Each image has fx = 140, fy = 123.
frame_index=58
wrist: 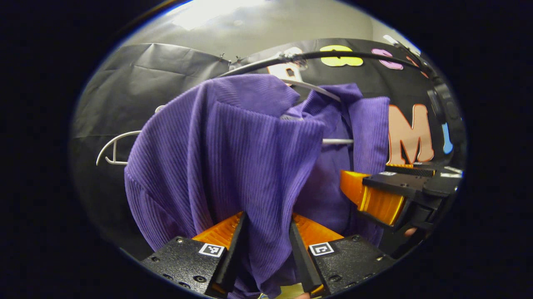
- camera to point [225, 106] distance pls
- I'd estimate 11.1 centimeters.
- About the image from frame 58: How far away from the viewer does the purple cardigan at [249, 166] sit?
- 12.2 centimeters from the camera.
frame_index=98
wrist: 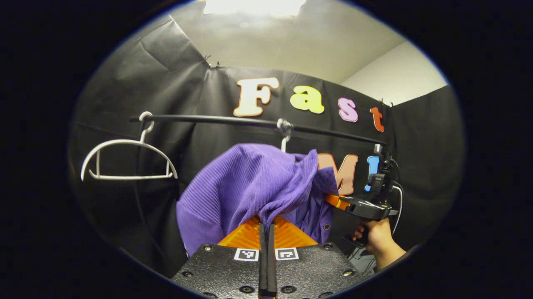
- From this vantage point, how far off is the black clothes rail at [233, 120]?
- It's roughly 27.1 centimeters from the lens.
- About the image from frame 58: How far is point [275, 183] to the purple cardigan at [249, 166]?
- It comes to 2.9 centimeters.
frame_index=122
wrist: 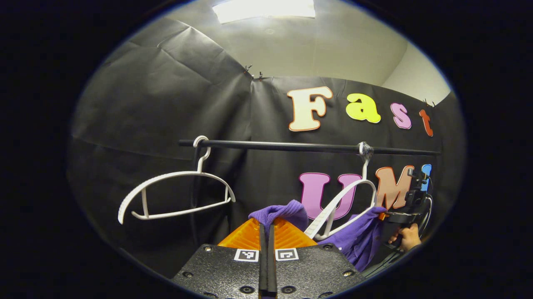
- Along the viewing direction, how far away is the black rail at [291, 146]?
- About 22.9 centimeters.
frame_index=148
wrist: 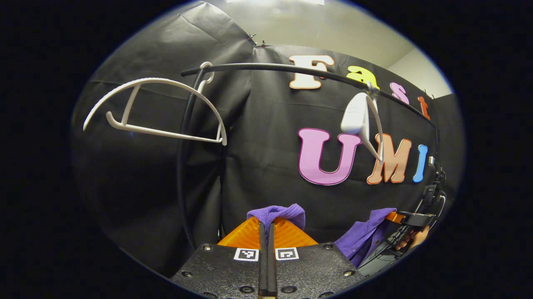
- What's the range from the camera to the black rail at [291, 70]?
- 19.7 centimeters, roughly.
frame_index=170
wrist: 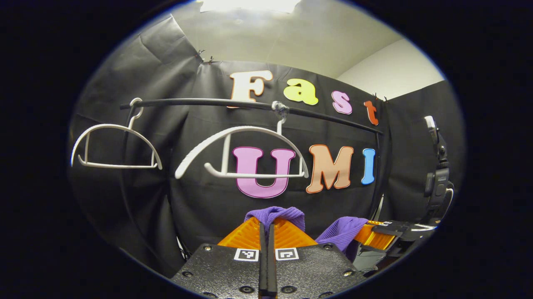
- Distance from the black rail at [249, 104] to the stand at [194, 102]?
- Straight line: 11.7 centimeters.
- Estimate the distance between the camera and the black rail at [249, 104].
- Its depth is about 25.7 centimeters.
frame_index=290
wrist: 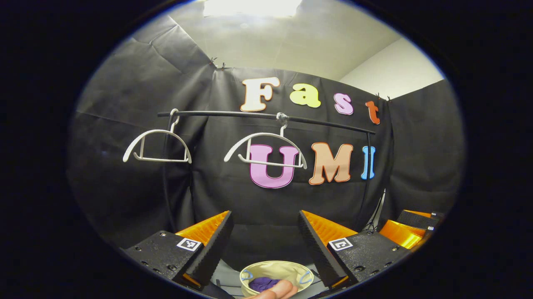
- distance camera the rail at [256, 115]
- Maybe 38.3 centimeters.
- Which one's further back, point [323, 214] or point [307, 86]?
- I think point [307, 86].
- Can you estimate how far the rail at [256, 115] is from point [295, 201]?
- About 63.1 centimeters, straight-line.
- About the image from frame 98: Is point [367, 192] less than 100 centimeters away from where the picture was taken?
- yep
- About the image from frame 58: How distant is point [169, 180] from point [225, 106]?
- The distance is about 9.8 centimeters.
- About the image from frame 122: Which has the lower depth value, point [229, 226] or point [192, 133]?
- Point [192, 133] is closest.
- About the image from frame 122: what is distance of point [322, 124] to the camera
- 63.4 centimeters.
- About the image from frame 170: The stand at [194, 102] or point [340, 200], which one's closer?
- The stand at [194, 102], it seems.
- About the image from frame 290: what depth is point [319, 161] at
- Point [319, 161] sits about 76.6 centimeters away.
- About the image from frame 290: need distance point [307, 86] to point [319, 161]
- That's roughly 63.1 centimeters.
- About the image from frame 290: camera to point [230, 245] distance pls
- It's about 66.7 centimeters away.
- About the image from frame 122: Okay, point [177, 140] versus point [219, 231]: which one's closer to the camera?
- It's point [177, 140].
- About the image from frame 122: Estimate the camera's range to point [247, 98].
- 74.1 centimeters from the camera.
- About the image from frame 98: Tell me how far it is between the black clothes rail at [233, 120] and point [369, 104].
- It comes to 120.5 centimeters.
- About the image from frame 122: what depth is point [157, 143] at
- It's about 27.5 centimeters away.
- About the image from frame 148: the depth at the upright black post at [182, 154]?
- The camera is 20.8 centimeters from the upright black post at [182, 154].
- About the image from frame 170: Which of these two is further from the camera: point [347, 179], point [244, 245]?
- My answer is point [347, 179].
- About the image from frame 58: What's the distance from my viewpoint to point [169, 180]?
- 10.3 centimeters from the camera.
